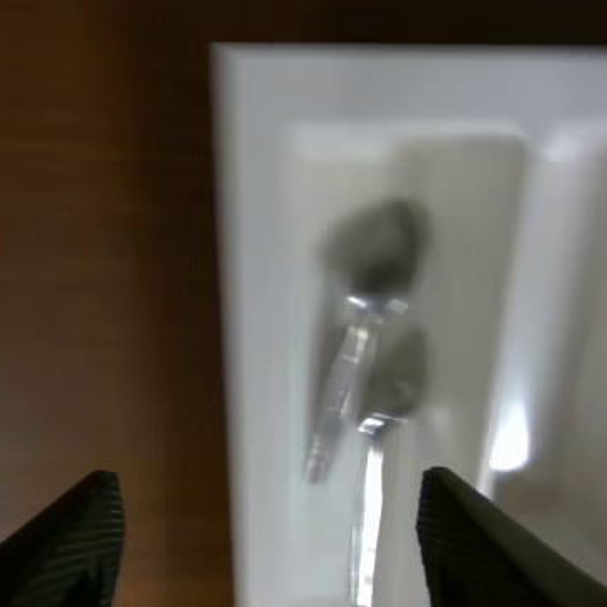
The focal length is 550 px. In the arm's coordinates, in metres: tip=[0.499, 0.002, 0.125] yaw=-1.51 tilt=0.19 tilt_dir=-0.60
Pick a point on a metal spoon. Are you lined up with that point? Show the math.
Metal spoon: pixel (376, 245)
Where the gripper would land: (241, 329)
Error right in the picture ≈ 0.057 m
Error up in the picture ≈ 0.018 m
Picture right, in the arm's axes = (cos(yaw), sin(yaw)) = (cos(-1.51), sin(-1.51)) = (0.061, -0.998)
Picture up, in the arm's axes = (-sin(yaw), cos(yaw)) = (0.998, 0.061)
Move = error right * picture right + error up * picture up = 0.057 * (0.061, -0.998) + 0.018 * (0.998, 0.061) = (0.021, -0.056) m
New position = tip + move = (0.499, 0.002) + (0.021, -0.056) = (0.520, -0.054) m
Length of the move = sqrt(0.021^2 + (-0.056)^2) = 0.060 m
Lined up (within 0.02 m)? 0.060 >= 0.02, so no
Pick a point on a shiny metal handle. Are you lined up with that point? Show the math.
Shiny metal handle: pixel (349, 371)
Where the gripper would land: (241, 329)
Error right in the picture ≈ 0.050 m
Error up in the picture ≈ -0.038 m
Picture right, in the arm's axes = (cos(yaw), sin(yaw)) = (cos(-1.51), sin(-1.51)) = (0.061, -0.998)
Picture up, in the arm's axes = (-sin(yaw), cos(yaw)) = (0.998, 0.061)
Move = error right * picture right + error up * picture up = 0.050 * (0.061, -0.998) + (-0.038) * (0.998, 0.061) = (-0.035, -0.052) m
New position = tip + move = (0.499, 0.002) + (-0.035, -0.052) = (0.464, -0.050) m
Length of the move = sqrt((-0.035)^2 + (-0.052)^2) = 0.063 m
Lined up (within 0.02 m)? 0.063 >= 0.02, so no
